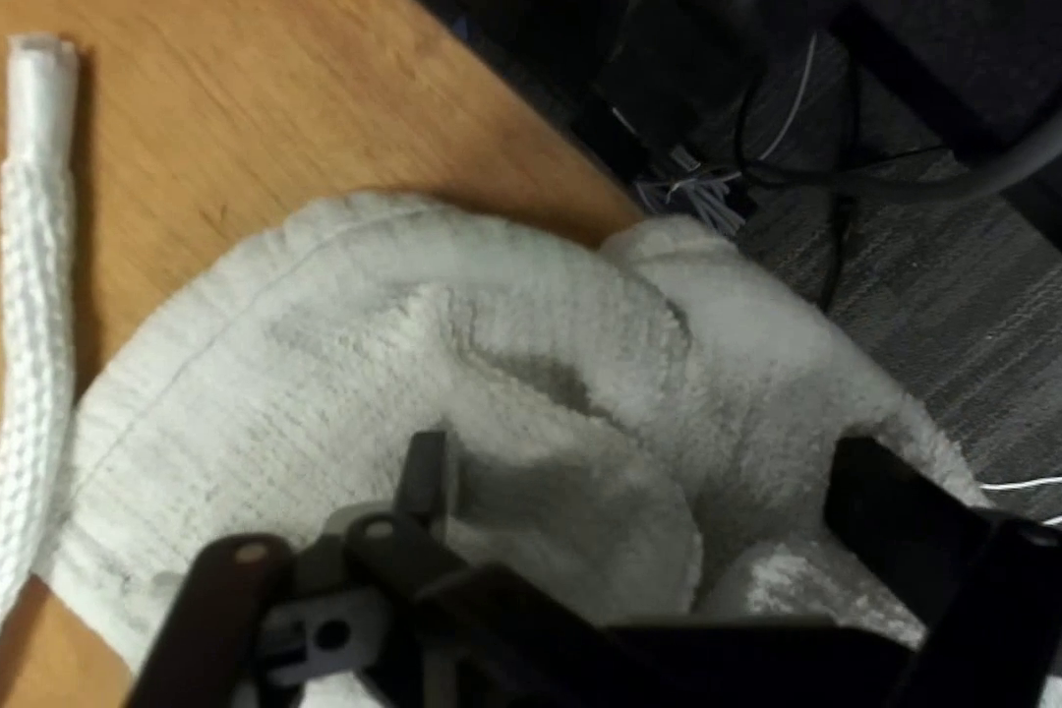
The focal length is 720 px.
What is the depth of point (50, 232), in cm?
16.4
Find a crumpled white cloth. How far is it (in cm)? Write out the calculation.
Pixel: (266, 374)
Endpoints: (75, 435), (925, 408)
Size in the image = √((925 − 75)² + (435 − 408)²) = 850 px
Real size ≈ 19.3 cm
Depth = focal length × real size / size in the image = 720 × 19.3 / 850 = 16.3 cm
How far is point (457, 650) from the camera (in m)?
0.089
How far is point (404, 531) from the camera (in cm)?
11.5
